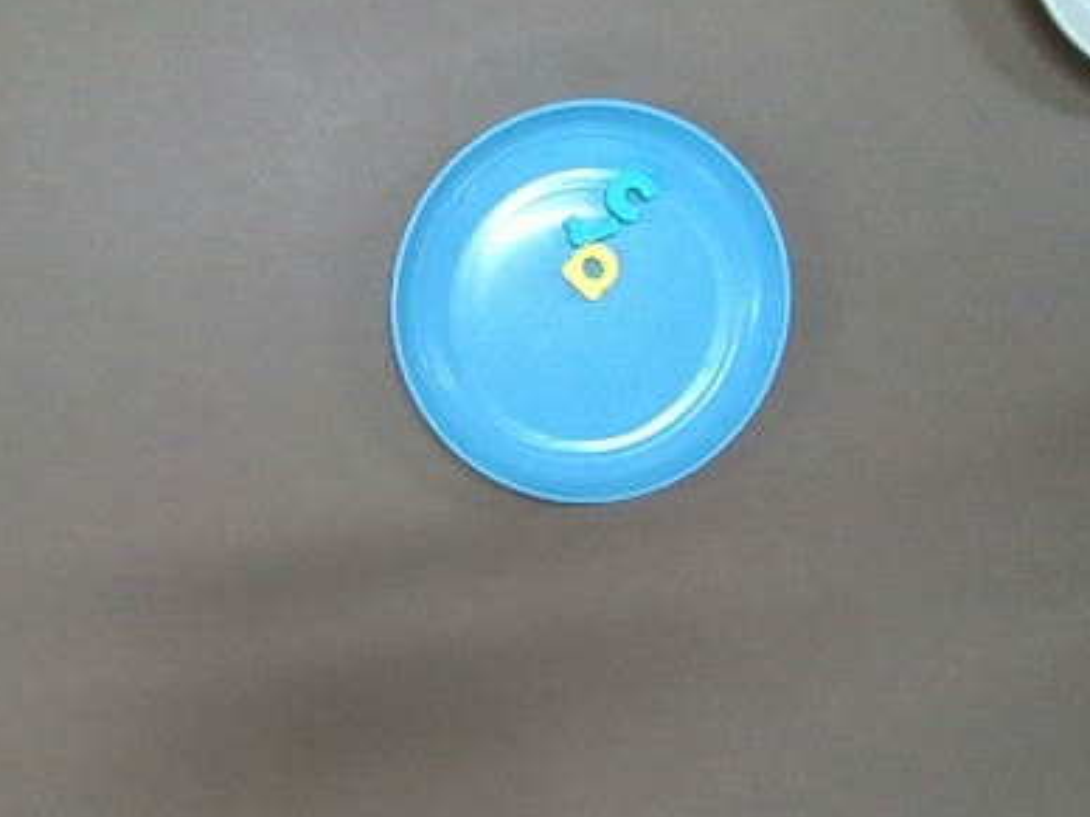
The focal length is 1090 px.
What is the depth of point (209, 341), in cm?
55.9
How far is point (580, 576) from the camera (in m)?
0.58
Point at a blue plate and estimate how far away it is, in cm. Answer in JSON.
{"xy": [591, 273], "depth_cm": 54.6}
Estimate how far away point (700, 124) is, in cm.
54.5
